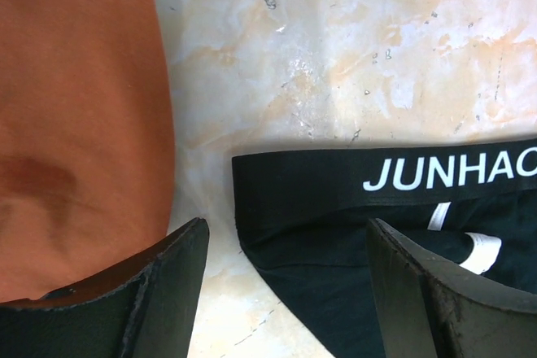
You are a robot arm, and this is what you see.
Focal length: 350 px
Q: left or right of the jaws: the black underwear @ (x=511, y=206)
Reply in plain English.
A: My answer: right.
